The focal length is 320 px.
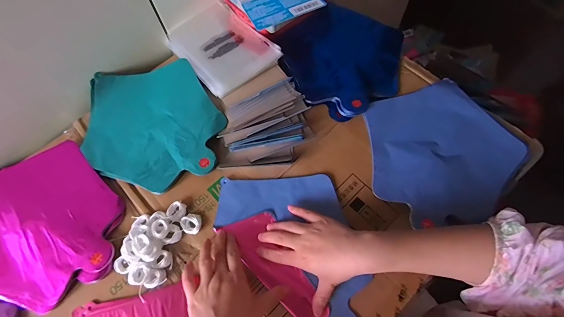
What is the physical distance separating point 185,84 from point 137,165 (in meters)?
0.161

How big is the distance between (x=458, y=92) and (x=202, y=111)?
44.2 centimetres

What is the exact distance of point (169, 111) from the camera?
53.9 centimetres

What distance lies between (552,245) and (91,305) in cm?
56.1

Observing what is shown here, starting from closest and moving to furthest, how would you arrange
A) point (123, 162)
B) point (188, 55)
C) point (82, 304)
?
point (82, 304) → point (123, 162) → point (188, 55)

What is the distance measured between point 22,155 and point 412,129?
2.169 feet

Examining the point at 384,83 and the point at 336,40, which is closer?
the point at 384,83

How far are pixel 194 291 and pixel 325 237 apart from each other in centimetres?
17.7

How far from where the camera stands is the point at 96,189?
0.494 m

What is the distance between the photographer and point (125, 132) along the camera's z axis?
21.06 inches

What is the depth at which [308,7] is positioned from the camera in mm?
485

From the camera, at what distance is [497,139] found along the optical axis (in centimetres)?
51.5

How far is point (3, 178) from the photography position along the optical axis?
1.700 feet

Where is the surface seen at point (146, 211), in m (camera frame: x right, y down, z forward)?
(-0.208, 0.081, 0.484)

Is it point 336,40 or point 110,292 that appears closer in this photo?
point 110,292

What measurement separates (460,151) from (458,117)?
66 millimetres

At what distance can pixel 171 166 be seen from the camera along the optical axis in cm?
49.8

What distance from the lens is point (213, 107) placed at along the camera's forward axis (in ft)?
1.754

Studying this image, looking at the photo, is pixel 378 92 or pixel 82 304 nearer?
pixel 82 304

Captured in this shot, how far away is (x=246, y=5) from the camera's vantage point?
0.512m

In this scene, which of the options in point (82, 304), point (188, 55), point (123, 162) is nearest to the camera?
point (82, 304)

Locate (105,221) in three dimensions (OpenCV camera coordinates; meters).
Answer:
(-0.264, 0.094, 0.471)

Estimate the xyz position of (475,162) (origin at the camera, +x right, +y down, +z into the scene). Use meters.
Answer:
(0.302, 0.007, 0.494)
